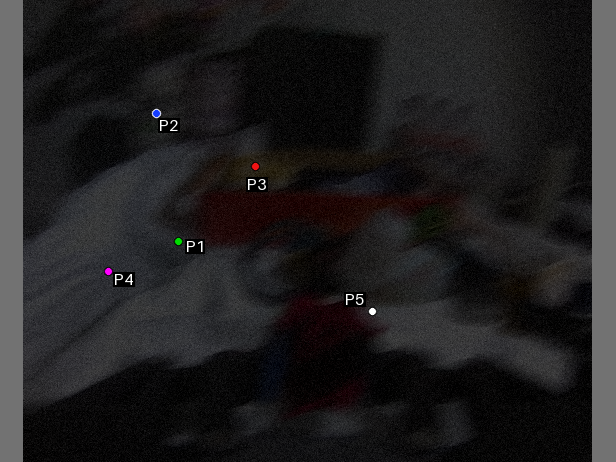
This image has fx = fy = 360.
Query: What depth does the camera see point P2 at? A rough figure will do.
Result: I'd estimate 62 cm.
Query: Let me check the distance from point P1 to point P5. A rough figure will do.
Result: About 24 cm apart.
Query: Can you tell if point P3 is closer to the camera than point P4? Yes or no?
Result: No.
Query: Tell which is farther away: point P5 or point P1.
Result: My answer is point P1.
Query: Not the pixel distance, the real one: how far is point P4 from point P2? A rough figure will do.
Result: Just about 39 cm.
